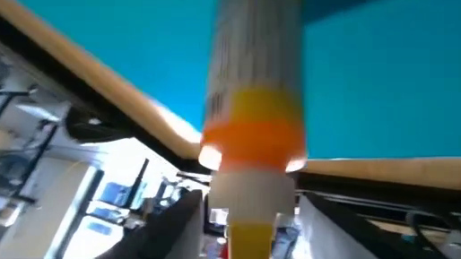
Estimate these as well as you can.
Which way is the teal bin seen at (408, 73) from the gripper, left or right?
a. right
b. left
a.

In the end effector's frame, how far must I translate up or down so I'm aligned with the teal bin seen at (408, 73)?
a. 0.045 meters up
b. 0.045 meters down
a.

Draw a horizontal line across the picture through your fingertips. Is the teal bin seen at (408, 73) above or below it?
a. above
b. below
a.

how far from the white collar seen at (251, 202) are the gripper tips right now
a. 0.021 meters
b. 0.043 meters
a.

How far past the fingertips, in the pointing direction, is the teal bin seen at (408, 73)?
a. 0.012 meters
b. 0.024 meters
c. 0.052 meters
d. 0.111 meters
c.

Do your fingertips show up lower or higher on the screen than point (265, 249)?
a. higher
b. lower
a.

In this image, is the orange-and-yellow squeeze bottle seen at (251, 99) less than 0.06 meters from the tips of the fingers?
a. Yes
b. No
a.

